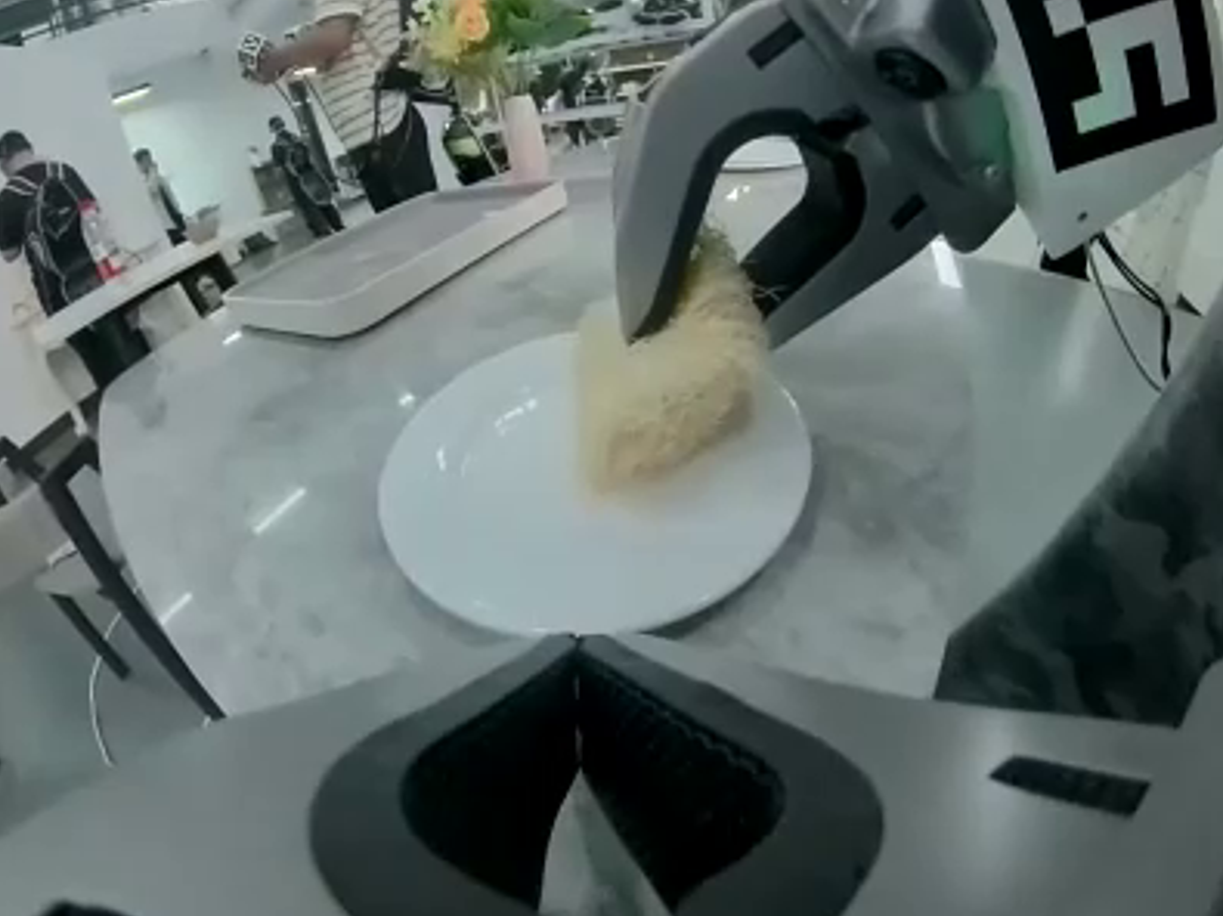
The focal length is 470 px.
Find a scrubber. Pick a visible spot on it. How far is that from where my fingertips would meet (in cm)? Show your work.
Where the fingertips would meet: pixel (604, 626), depth ~ 11.0 cm
Scrubber: pixel (667, 400), depth ~ 14.5 cm
Forward = object depth - fingertip depth = 14.5 - 11.0 = 3.5 cm
Right of the fingertips ~ 2.2 cm
Down from the fingertips ~ -5.7 cm
Distance = sqrt(forward**2 + right**2 + down**2) = sqrt(3.5**2 + 2.2**2 + (-5.7)**2) = 7.0 cm
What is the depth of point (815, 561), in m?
0.125
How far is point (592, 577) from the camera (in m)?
0.128
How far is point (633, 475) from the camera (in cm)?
15.6
